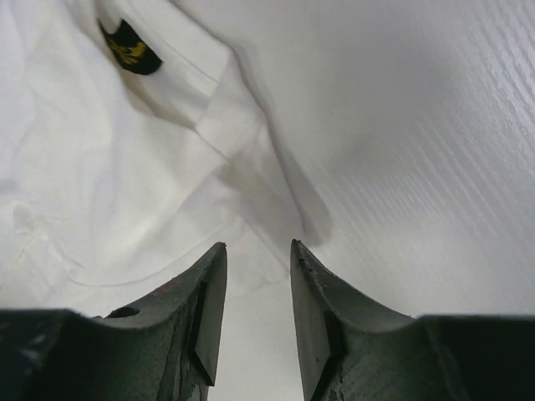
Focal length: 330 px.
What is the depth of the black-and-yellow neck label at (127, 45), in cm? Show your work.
Physical span ≈ 2.0 cm
Edges: (114, 57), (138, 35)
Span in pixels = √((138 − 114)² + (57 − 35)²) = 33 px
Distance = focal length × physical span ÷ span in pixels = 330 × 2.0 ÷ 33 = 20.0 cm
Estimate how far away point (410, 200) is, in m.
0.159
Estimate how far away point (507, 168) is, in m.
0.138
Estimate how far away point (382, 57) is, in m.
0.144
